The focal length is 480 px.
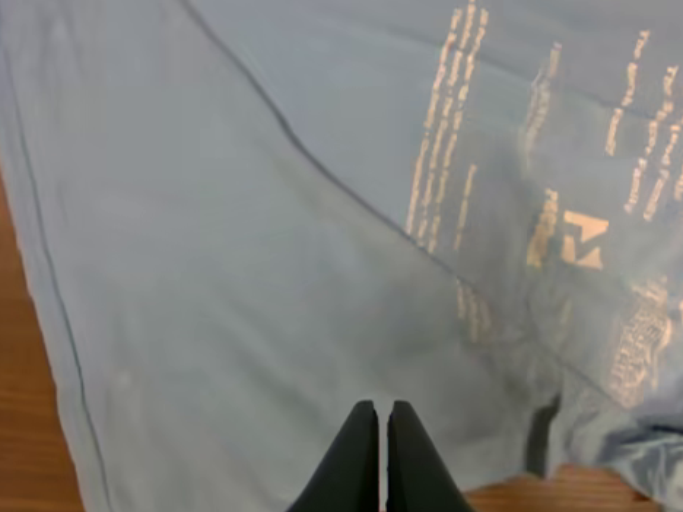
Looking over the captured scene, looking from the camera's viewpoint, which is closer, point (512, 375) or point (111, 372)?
point (111, 372)

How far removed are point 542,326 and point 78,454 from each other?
0.31 meters

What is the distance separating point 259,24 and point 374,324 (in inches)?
7.43

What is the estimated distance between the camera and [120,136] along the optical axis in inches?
10.19

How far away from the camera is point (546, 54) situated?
284 mm

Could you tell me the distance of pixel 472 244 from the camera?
12.10 inches

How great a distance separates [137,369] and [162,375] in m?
0.01

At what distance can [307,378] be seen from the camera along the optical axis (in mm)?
313

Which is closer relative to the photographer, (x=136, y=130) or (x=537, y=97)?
(x=136, y=130)

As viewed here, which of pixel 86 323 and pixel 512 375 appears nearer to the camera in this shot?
pixel 86 323

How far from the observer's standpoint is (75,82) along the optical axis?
0.25m

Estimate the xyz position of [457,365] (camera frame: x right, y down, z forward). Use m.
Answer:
(0.082, 0.077, 0.329)

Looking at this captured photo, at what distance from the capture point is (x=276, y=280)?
0.29 metres

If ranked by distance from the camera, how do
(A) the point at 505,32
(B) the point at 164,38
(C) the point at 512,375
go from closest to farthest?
(B) the point at 164,38, (A) the point at 505,32, (C) the point at 512,375

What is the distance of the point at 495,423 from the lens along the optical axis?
13.68 inches

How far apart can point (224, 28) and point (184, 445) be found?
249mm

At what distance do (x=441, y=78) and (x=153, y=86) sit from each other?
159mm

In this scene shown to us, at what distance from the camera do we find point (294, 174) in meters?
0.28

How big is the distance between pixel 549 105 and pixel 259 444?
0.956 feet

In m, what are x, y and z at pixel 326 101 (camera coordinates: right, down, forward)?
(-0.008, -0.088, 0.271)

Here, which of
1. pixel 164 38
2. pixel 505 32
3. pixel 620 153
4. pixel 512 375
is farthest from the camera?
pixel 512 375

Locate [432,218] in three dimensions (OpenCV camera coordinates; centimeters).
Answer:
(5.9, -2.4, 29.9)

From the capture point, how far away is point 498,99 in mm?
286
